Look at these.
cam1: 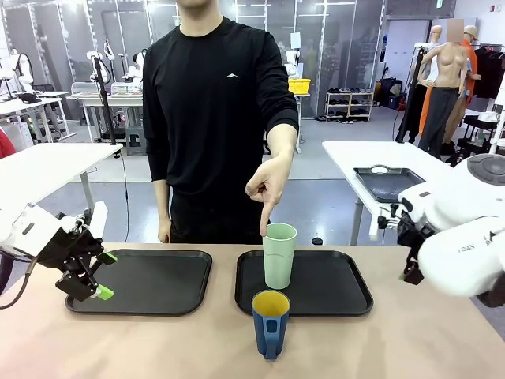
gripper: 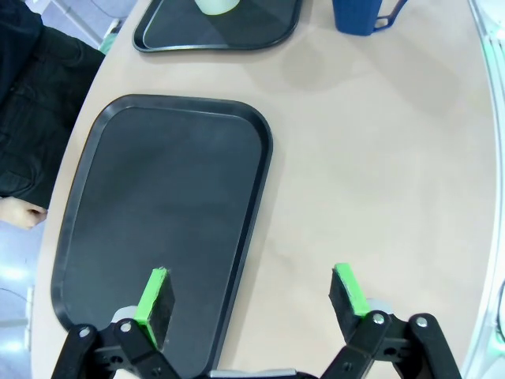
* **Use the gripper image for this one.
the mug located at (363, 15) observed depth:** 11.0 inches
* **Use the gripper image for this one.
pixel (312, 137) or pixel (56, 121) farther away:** pixel (56, 121)
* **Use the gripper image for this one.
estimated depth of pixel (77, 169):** 14.0 inches
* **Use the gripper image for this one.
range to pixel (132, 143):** 13.9 inches
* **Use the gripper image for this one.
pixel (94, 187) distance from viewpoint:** 13.9 inches
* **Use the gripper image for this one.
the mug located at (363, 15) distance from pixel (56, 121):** 20.1 inches
